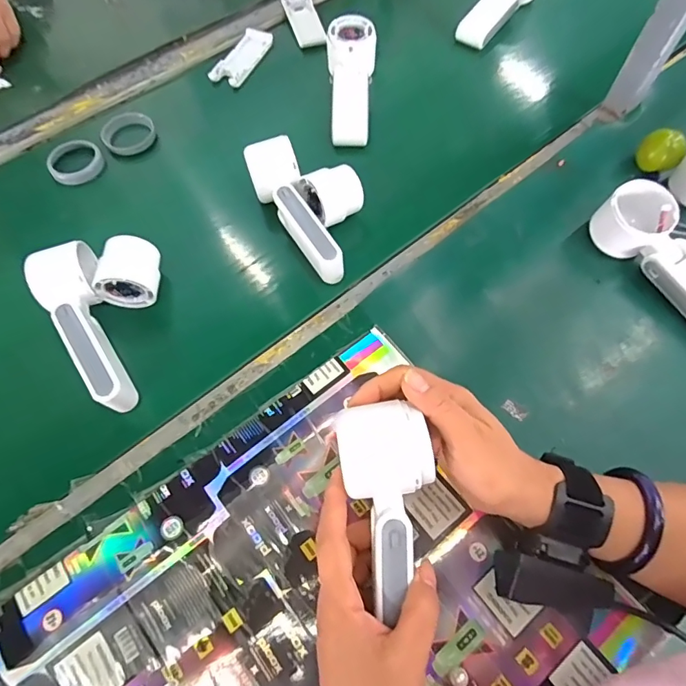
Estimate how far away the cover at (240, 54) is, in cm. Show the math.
Edges: (260, 30), (215, 83)
Real size ~ 9.0 cm
Size in pixels = sqrt((260 - 215)**2 + (83 - 30)**2) = 70 px
Focal length ~ 460 px
Depth = focal length * real size / size in pixels = 460 * 9.0 / 70 = 59.1 cm
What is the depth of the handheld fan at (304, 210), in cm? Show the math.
Edges: (244, 149), (344, 275)
Real size ~ 16.4 cm
Size in pixels = sqrt((344 - 244)**2 + (275 - 149)**2) = 161 px
Depth = focal length * real size / size in pixels = 460 * 16.4 / 161 = 46.9 cm
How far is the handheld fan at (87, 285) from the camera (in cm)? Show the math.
Edges: (120, 234), (120, 413)
Real size ~ 15.6 cm
Size in pixels = 413 - 234 = 179 px
Depth = focal length * real size / size in pixels = 460 * 15.6 / 179 = 40.1 cm
